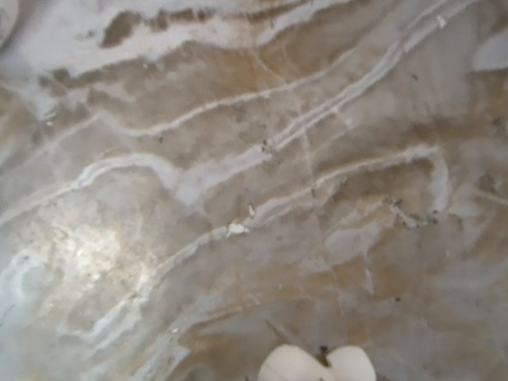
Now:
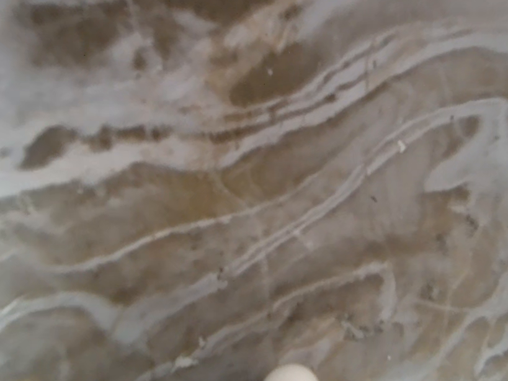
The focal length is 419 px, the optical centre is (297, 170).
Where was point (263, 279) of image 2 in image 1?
[305, 154]
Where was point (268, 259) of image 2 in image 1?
[309, 135]
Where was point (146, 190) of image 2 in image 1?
[196, 65]
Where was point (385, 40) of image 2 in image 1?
out of view
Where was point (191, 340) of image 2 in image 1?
[242, 208]
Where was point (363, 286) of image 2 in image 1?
[411, 171]
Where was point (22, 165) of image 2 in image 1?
[102, 44]
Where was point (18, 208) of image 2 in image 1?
[101, 80]
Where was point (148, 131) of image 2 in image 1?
[195, 13]
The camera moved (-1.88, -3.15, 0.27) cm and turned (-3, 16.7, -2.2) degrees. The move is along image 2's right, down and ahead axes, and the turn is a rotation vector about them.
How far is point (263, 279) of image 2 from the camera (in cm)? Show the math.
Match in image 1: (305, 154)
Lens distortion: small, but non-square pixels can throw off triangulation
Estimated depth ~ 9.2 cm
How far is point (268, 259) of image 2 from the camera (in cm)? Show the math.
Match in image 1: (309, 135)
Lens distortion: small
Corrected for the turn = (309, 135) rotated by (3, -16.7, 2.2) degrees = (186, 109)
Shift in y = 109 - 259 = -150 px
Pixels from centre = 109 - 170 = -61 px
Depth = (focal length * move down - pixels from centre * move ahead) / shift = (419 * (-3.15) - (-61) * 0.27) / (-150) = (-1319.85 - (-16.47)) / (-150) = -1303.38 / (-150) = 8.7 cm
